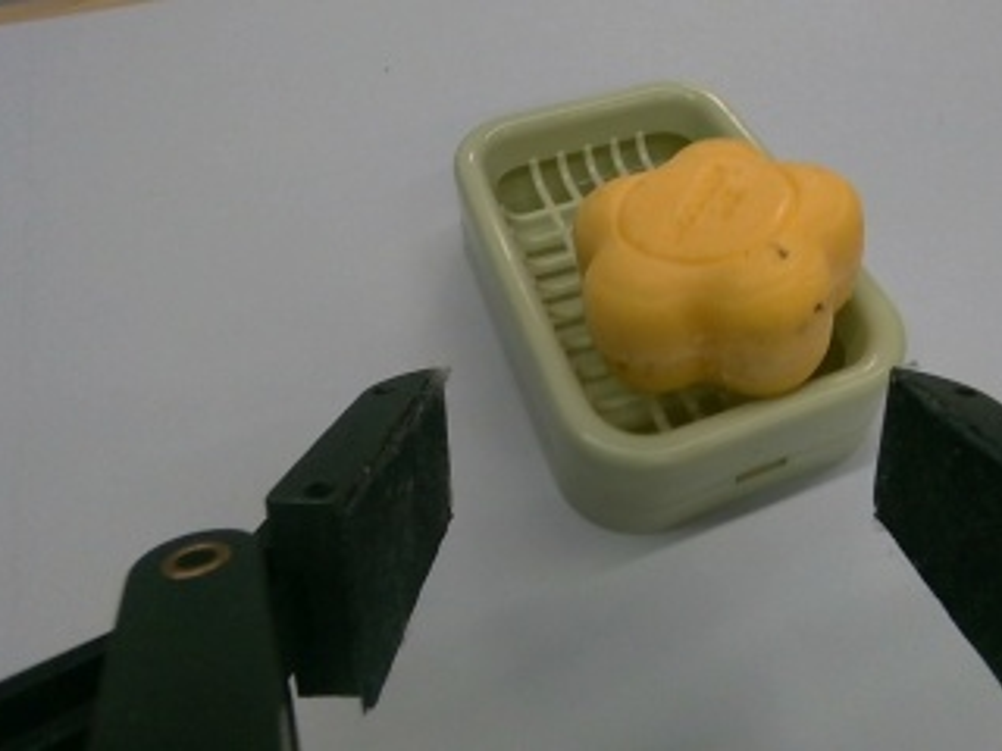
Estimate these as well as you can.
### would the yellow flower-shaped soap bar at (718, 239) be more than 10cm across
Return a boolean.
false

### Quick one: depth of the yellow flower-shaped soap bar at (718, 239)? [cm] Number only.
13.6

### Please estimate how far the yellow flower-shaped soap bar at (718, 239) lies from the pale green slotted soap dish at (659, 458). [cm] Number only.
4.5

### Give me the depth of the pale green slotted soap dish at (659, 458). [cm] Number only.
13.8

